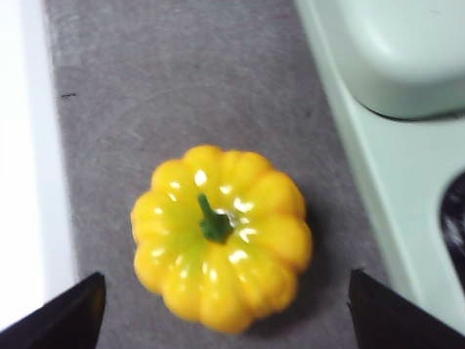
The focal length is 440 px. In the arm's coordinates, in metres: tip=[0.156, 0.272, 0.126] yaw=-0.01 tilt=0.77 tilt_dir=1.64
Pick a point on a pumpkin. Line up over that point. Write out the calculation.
Pumpkin: pixel (221, 236)
Where the gripper would land: (238, 310)
Error right in the picture ≈ -0.006 m
Error up in the picture ≈ 0.028 m
Picture right, in the arm's axes = (cos(yaw), sin(yaw)) = (cos(-0.01), sin(-0.01)) = (1.000, -0.010)
Picture up, in the arm's axes = (-sin(yaw), cos(yaw)) = (0.010, 1.000)
Move = error right × picture right + error up × picture up = -0.006 × (1.000, -0.010) + 0.028 × (0.010, 1.000) = (-0.006, 0.028) m
Goal = tip + move = (0.156, 0.272) + (-0.006, 0.028) = (0.150, 0.300) m
Length of the move = √((-0.006)² + 0.028²) = 0.029 m
Lined up before the move (within 0.02 m)? 0.029 ≥ 0.02, so no
